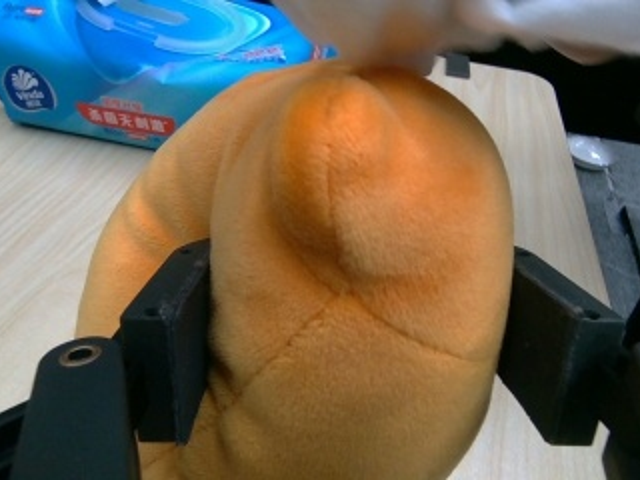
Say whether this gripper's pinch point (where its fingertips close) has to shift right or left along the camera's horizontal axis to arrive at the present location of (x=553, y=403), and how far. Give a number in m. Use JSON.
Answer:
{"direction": "right", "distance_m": 0.031}

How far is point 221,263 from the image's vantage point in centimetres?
7.7

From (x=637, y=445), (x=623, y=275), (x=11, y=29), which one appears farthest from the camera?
(x=623, y=275)

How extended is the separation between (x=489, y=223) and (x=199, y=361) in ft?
0.181

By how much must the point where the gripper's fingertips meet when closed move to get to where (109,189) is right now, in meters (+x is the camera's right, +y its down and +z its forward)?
(-0.126, -0.035, 0.127)

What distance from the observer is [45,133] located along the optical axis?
0.893 feet

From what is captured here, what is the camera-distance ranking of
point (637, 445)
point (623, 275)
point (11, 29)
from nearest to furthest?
1. point (637, 445)
2. point (11, 29)
3. point (623, 275)

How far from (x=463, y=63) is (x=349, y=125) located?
37.8 centimetres

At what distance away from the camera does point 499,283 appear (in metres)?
0.075

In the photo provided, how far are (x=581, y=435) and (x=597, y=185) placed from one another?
1.565 metres

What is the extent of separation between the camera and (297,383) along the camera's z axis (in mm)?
71

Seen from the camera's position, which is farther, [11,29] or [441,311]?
[11,29]

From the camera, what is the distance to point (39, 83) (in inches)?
9.50

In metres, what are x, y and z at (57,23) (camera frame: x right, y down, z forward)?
(-0.146, -0.121, 0.234)

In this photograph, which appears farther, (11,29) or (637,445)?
(11,29)

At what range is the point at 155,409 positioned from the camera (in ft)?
0.219

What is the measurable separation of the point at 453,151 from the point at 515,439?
134 mm

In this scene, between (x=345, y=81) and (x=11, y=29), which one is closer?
(x=345, y=81)

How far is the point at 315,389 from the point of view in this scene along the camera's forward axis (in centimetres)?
7.0

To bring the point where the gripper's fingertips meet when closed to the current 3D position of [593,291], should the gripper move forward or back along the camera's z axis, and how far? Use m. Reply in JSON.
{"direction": "forward", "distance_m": 0.104}

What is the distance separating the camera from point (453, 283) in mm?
69

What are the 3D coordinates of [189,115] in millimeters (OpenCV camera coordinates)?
(-72, -69, 237)

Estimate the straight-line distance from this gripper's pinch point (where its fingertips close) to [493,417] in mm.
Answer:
100

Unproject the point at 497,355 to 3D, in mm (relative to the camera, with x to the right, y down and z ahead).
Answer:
(32, 21, 79)

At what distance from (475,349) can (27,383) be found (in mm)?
166

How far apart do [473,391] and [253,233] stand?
0.045 meters

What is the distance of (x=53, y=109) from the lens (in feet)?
0.825
